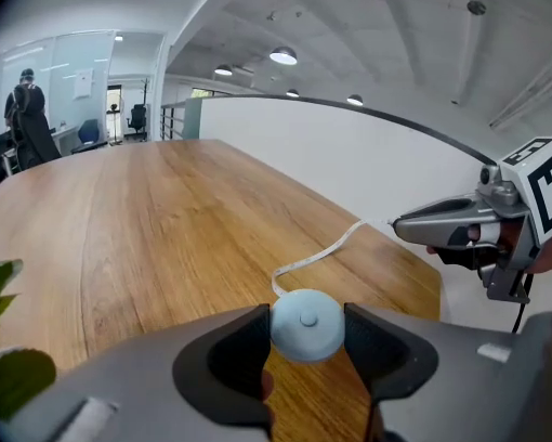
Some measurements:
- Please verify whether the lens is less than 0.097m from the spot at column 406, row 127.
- No.
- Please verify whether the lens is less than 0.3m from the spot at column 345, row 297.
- Yes.
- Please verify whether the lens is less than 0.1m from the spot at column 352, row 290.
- No.
